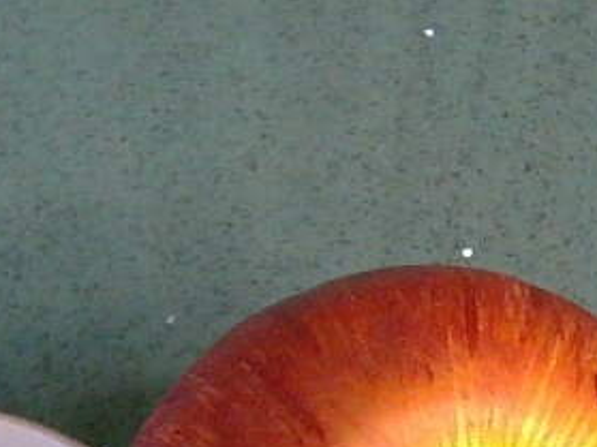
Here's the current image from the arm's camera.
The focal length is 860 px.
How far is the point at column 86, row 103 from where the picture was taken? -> Around 0.339 m.
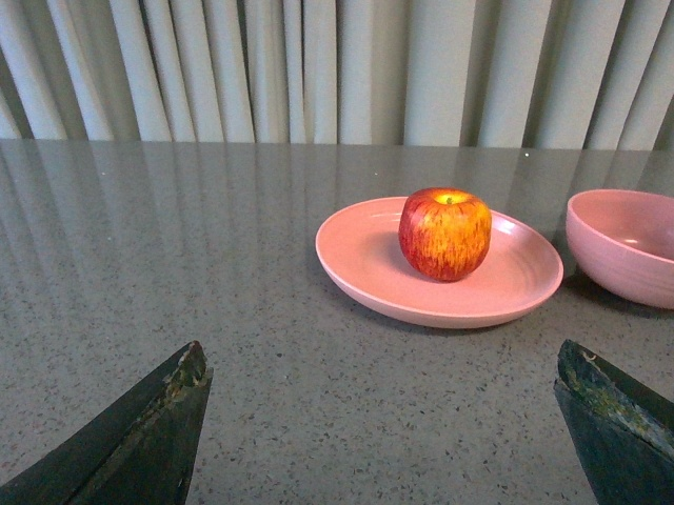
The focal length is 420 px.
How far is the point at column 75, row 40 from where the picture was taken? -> Around 0.634 m.
